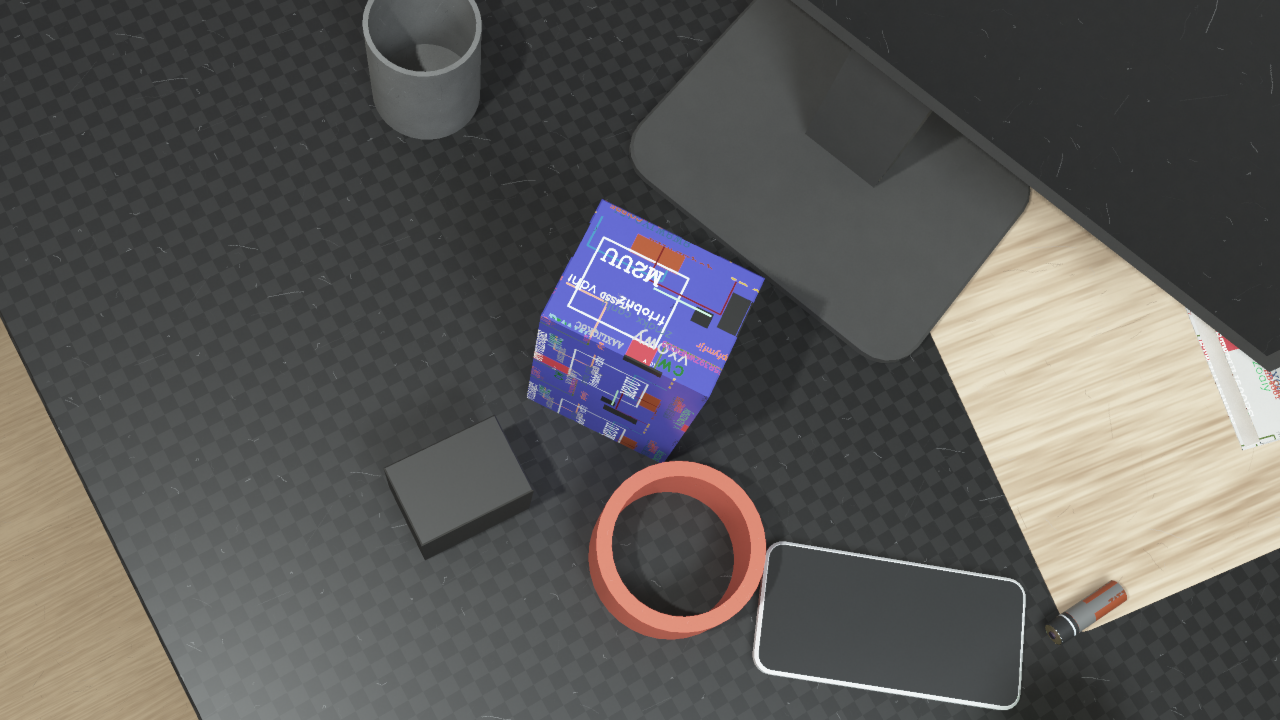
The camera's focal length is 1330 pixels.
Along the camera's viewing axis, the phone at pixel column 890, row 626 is 0.76 metres out.
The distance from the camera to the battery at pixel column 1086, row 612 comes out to 0.77 metres.
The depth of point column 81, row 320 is 0.76 metres.
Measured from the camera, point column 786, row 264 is 0.81 metres away.
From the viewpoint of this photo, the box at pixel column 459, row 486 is 0.70 metres away.
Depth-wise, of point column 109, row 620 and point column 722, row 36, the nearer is point column 722, row 36.
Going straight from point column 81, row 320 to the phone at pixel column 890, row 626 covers 0.49 metres.
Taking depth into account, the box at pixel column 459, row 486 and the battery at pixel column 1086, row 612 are 0.37 metres apart.
